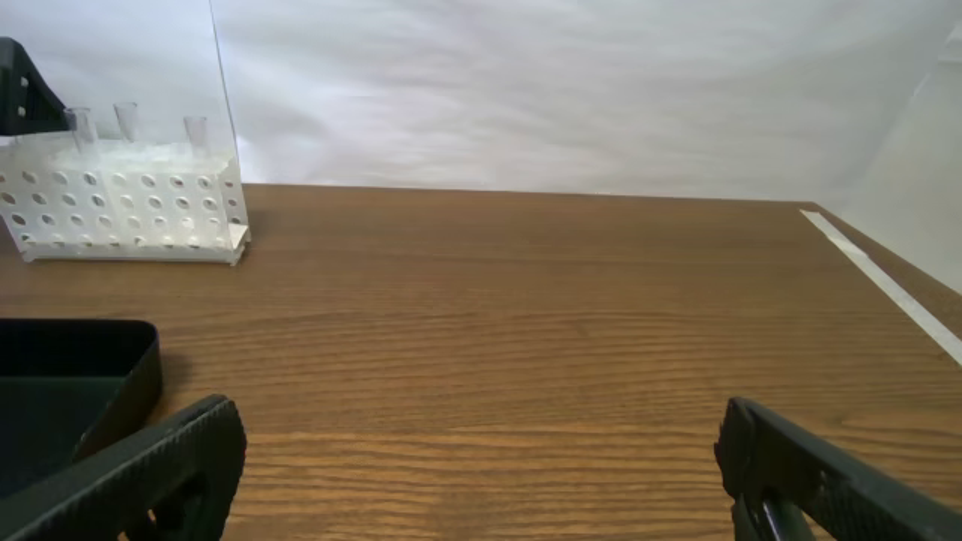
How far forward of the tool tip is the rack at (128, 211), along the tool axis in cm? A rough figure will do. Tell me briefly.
28 cm along the approach axis.
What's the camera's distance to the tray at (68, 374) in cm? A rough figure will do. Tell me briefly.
31 cm.
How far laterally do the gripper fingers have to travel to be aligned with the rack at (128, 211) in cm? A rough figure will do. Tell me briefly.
From here, 32 cm to the left.
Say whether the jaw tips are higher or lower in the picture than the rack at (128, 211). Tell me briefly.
The jaw tips are lower in the picture.
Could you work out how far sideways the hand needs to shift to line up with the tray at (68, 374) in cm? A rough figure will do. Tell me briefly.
Probably 28 cm to the left.
